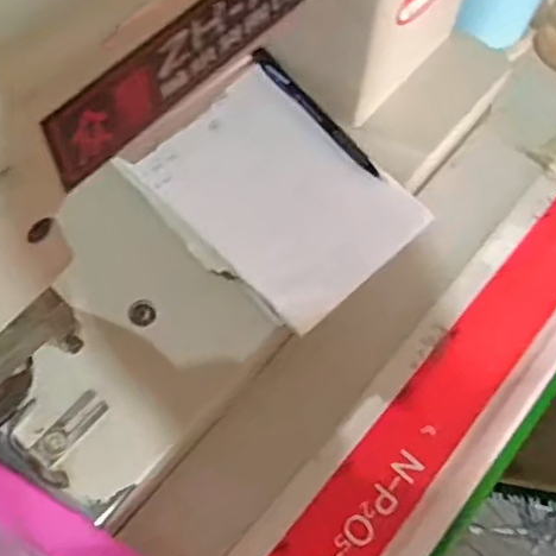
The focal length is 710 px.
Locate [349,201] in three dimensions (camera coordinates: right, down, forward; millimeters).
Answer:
(47, -51, 472)

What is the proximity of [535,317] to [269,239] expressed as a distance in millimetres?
200

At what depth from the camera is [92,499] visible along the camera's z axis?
0.39 meters

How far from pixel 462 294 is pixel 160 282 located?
217 mm

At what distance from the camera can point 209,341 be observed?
43.0cm

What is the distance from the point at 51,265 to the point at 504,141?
40.8cm

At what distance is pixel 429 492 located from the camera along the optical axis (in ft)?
1.48

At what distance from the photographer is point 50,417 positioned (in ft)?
1.32

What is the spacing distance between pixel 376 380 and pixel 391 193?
12.9cm

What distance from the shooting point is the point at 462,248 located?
52.6 cm

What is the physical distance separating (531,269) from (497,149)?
4.10 inches

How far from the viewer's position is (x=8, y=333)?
1.127 feet

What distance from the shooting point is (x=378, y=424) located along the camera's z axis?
47.0 centimetres

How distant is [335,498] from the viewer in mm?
447

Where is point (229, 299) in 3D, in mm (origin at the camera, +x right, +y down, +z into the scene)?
(-31, 14, 441)

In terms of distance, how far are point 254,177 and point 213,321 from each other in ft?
0.35

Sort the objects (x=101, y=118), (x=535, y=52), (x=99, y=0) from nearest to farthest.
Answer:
(x=99, y=0) → (x=101, y=118) → (x=535, y=52)

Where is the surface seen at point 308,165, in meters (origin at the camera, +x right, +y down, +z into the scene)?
(0.020, -0.077, 0.481)

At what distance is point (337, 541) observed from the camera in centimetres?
43.4

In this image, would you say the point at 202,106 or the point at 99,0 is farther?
the point at 202,106

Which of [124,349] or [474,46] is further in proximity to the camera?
[474,46]

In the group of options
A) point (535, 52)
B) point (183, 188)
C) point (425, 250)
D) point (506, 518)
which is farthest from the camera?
point (506, 518)
